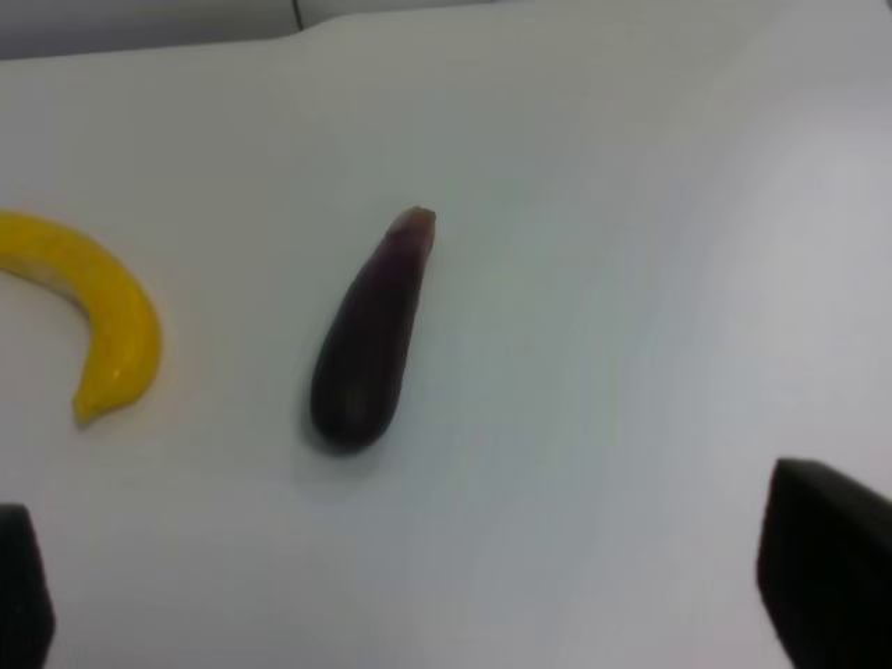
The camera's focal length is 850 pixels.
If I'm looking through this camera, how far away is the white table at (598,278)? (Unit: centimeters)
47.6

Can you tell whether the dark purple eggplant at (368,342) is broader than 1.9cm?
Yes

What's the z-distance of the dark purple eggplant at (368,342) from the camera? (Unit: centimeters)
41.4

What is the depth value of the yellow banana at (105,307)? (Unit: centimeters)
44.8

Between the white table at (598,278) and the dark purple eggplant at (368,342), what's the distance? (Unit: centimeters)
14.1

